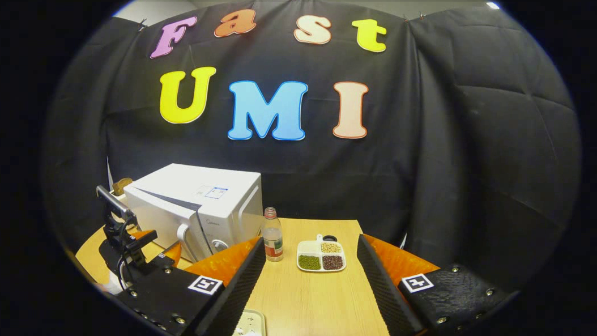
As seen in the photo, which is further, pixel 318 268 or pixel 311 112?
pixel 311 112

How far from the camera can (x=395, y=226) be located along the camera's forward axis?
867mm

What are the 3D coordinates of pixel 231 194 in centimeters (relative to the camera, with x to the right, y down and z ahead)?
(-17.5, 7.9, 44.4)

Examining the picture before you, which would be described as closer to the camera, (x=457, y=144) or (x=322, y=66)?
(x=457, y=144)

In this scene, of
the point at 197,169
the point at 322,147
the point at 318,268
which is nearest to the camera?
the point at 318,268

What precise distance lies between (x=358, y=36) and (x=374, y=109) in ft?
1.508

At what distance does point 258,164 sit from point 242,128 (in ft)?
0.616

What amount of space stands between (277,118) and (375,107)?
0.455 meters

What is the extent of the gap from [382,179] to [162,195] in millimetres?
870

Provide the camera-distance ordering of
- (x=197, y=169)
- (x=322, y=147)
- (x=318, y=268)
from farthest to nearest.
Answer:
1. (x=322, y=147)
2. (x=197, y=169)
3. (x=318, y=268)

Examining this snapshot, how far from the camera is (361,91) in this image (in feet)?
2.368

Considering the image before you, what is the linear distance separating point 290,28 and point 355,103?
540mm

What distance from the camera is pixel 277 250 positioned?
0.459 metres

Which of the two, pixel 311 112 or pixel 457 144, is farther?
pixel 311 112

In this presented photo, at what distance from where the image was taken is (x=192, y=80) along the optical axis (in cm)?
64.6

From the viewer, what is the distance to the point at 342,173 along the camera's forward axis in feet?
2.630

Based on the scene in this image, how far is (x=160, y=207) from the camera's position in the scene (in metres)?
0.347

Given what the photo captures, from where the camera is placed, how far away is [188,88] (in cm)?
65.6

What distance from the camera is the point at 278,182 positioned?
0.806m

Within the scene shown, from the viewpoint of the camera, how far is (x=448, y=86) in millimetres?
482

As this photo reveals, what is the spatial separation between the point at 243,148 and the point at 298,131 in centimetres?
25.1

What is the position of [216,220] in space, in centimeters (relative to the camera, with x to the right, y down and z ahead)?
(-17.9, 12.7, 34.8)

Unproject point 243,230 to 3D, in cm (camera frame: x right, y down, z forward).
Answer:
(-14.9, 18.8, 44.3)
